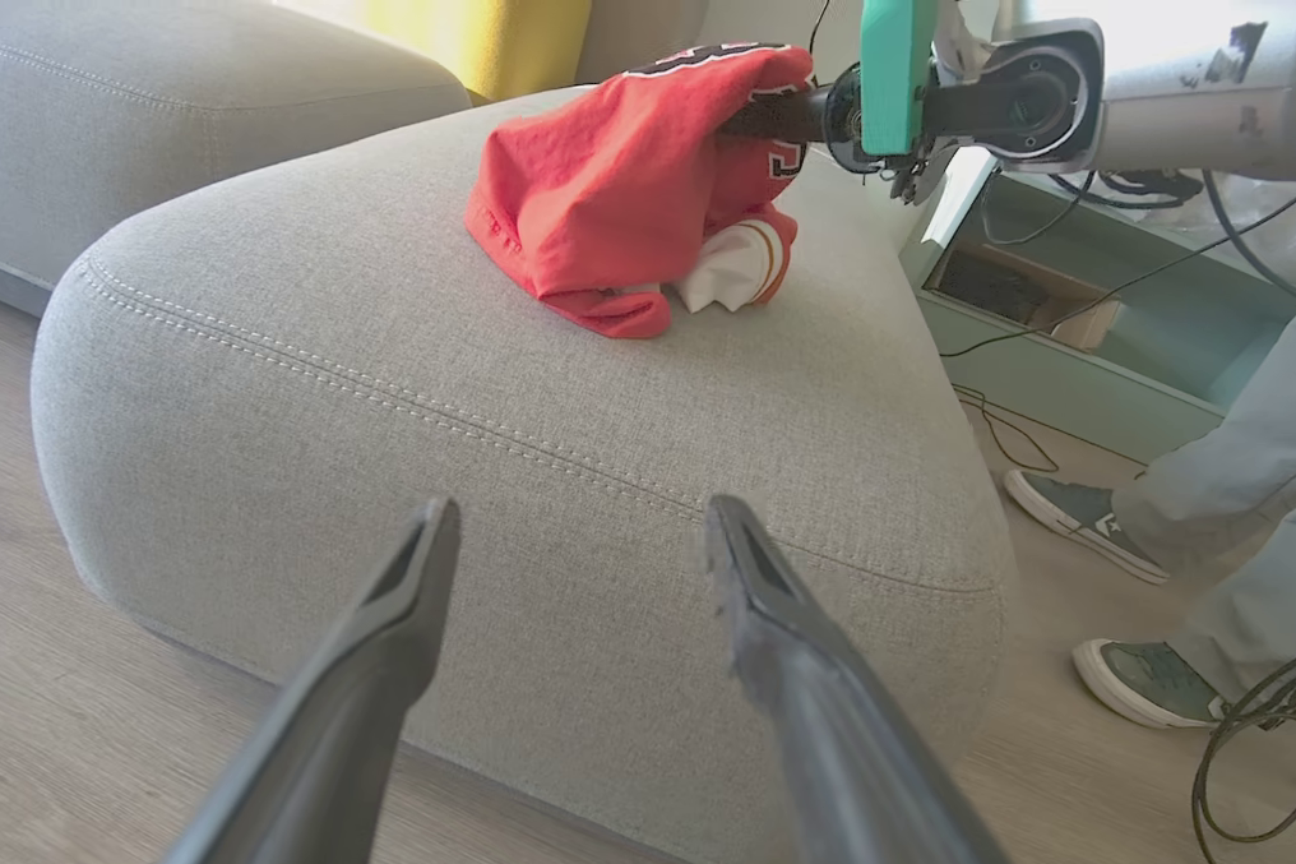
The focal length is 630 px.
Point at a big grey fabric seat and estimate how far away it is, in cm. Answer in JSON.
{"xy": [501, 511], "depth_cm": 28.0}
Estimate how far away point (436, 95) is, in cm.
83.9
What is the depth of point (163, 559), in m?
0.350
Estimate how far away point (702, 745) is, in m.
0.305
